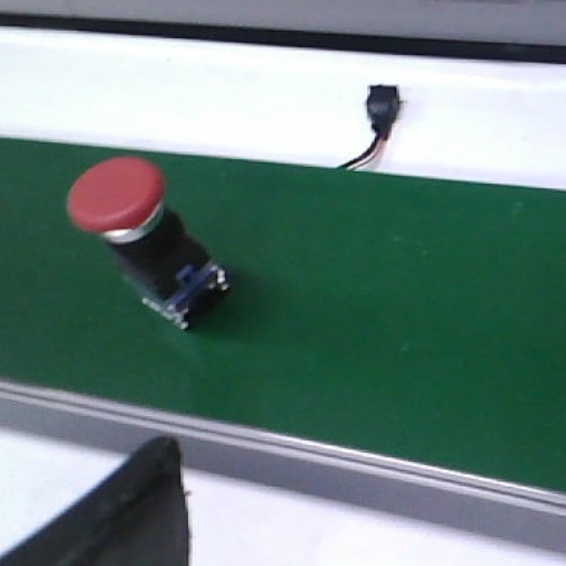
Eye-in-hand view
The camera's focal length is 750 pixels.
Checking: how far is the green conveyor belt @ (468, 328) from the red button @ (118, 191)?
15.0 cm
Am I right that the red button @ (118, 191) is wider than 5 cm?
No
